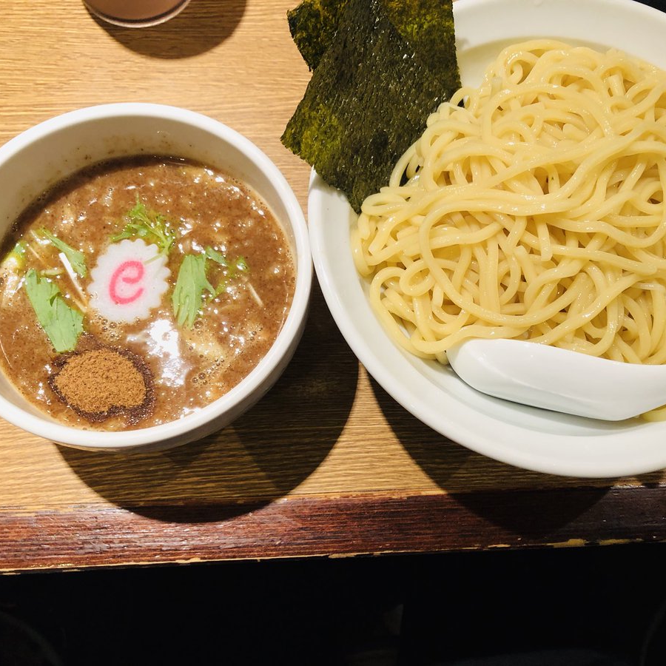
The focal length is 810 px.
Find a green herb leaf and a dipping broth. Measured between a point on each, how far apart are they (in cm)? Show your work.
Green herb leaf: at (53, 312), depth ~ 33.0 cm
Dipping broth: at (138, 293), depth ~ 33.3 cm
Difference in the image plane ~ 3.4 cm
Depth difference = 33.3 - 33.0 = 0.3 cm
Straight-line distance = sqrt(difference in the image plane**2 + depth difference**2) = sqrt(3.4**2 + 0.3**2) = 3.4 cm
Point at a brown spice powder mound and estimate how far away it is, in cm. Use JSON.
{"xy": [103, 382], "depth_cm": 32.2}
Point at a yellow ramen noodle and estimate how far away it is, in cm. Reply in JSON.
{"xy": [558, 217], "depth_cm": 33.9}
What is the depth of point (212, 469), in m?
0.354
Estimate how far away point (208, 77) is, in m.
0.409
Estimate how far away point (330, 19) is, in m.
0.331
